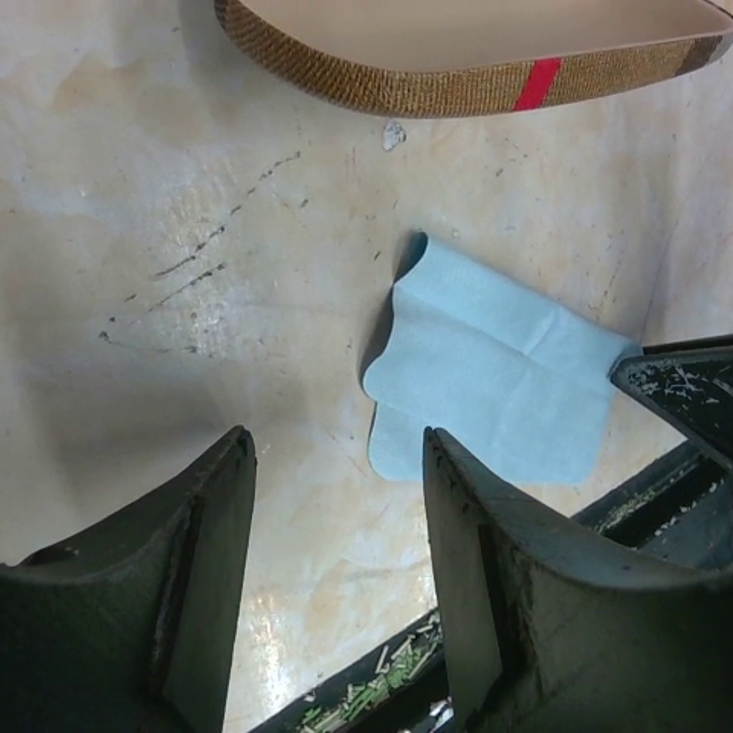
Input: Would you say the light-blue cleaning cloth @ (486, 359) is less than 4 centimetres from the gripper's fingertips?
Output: No.
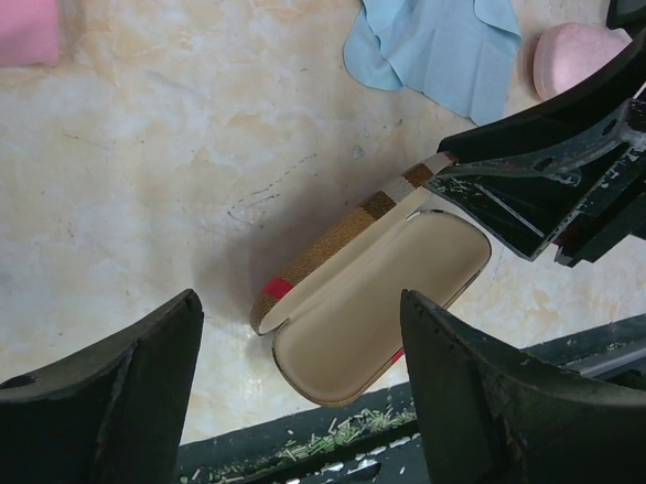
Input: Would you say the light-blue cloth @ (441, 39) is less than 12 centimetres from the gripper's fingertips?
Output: No.
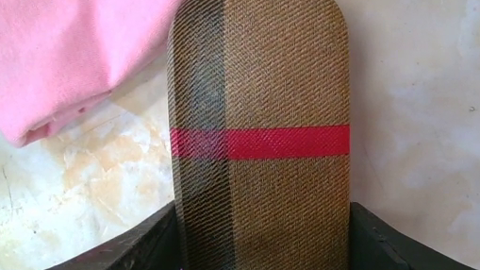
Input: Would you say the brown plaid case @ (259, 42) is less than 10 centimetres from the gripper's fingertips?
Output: Yes.
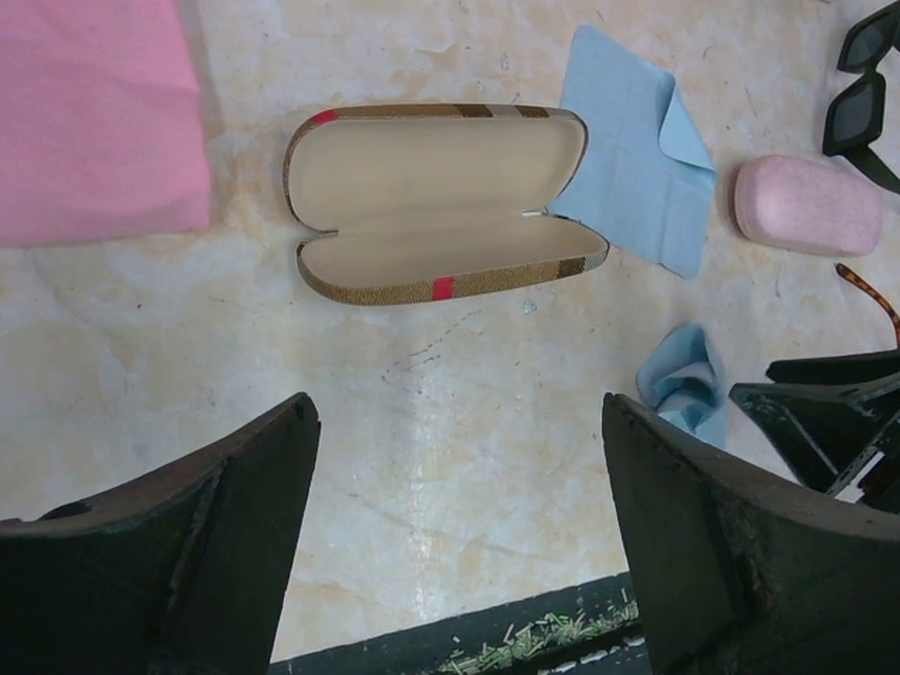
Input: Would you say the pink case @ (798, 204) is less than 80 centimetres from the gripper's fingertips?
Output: Yes.
